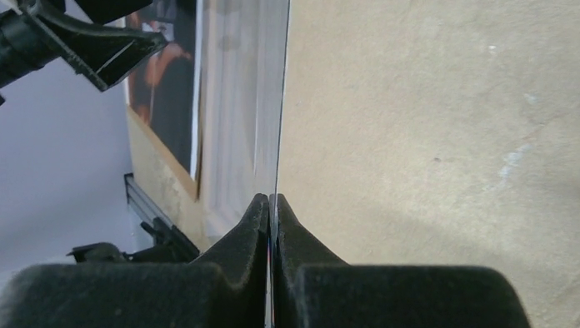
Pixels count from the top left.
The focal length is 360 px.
what is distance between the surface at [257, 185] and the surface at [169, 254]
[inches] Number only. 10.5
Please tell me the depth of the surface at [169, 254] as seen from the camera. [inches] Number only. 21.1
Find the real distance, not the image one, between the surface at [197, 244] and the surface at [292, 77]. [inches] Number only. 12.7
Give the depth of the surface at [197, 244] relative to the camera. [inches] Number only. 20.0
